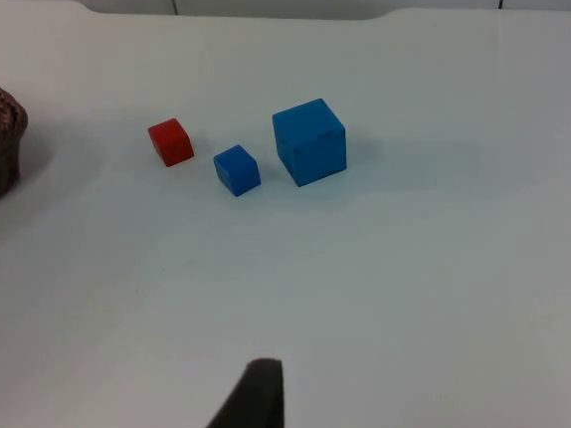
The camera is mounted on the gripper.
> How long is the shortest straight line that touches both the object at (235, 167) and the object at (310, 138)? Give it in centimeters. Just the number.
2.3
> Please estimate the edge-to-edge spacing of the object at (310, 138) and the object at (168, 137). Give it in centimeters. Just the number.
8.3
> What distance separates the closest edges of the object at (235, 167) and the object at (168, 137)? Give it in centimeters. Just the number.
4.6
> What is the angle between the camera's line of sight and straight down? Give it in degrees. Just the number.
43
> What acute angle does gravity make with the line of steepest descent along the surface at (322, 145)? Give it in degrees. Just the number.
0
